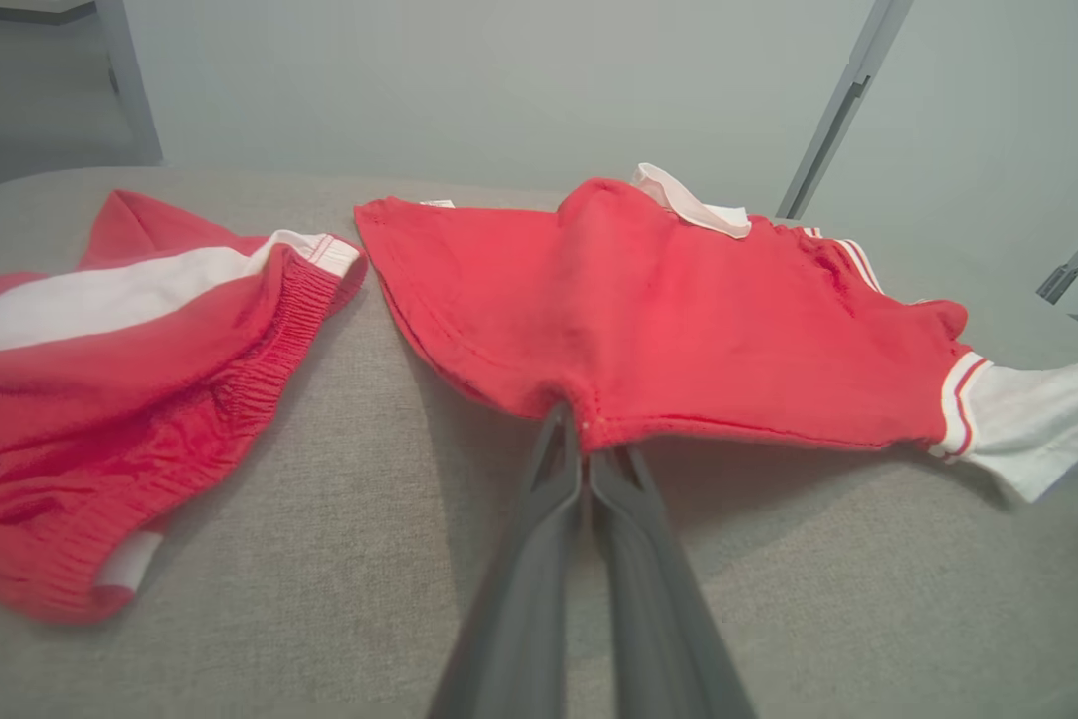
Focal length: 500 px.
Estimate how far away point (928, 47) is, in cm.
76.8
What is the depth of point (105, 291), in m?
0.18
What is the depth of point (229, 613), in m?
0.15
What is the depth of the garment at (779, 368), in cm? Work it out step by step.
Real size ≈ 44.8 cm
Endpoints: (356, 209), (1059, 474)
Size in the image = sqrt((1059 - 356)^2 + (474 - 209)^2) = 751 px
Depth = focal length * real size / size in the image = 500 * 44.8 / 751 = 29.8 cm
